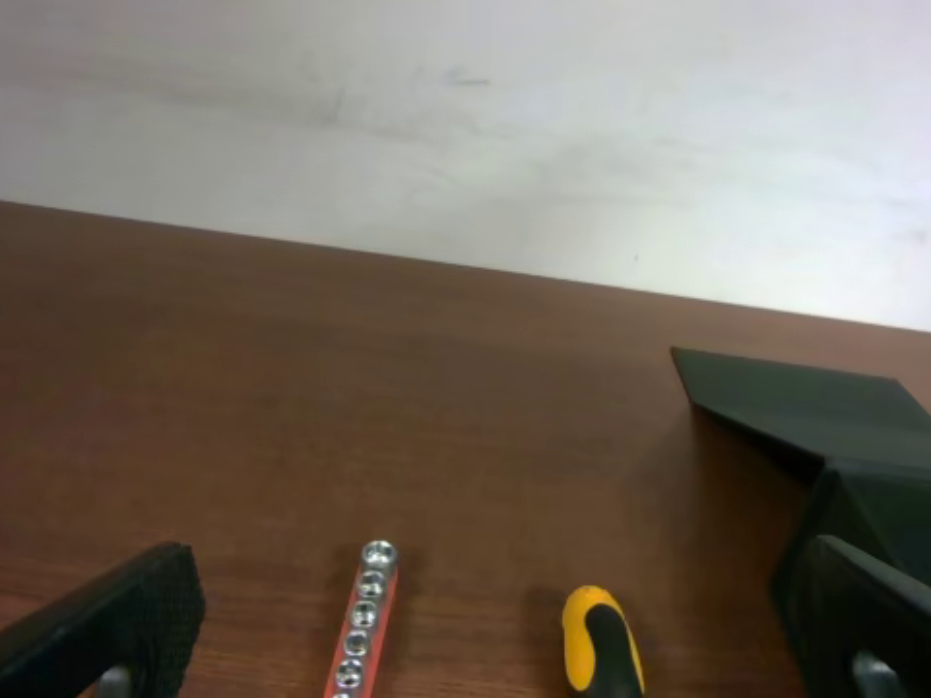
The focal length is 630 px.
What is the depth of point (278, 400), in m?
0.395
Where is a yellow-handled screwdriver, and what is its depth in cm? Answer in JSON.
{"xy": [602, 650], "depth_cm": 24.3}
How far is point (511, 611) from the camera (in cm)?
28.8
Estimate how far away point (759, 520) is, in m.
0.370
